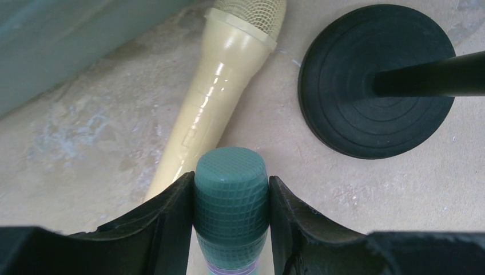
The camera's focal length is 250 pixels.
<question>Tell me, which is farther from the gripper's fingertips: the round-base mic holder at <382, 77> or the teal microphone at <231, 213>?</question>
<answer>round-base mic holder</answer>
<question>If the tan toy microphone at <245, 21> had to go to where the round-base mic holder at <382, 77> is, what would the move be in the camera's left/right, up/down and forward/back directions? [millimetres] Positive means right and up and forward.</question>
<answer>(88, -27, 17)</answer>
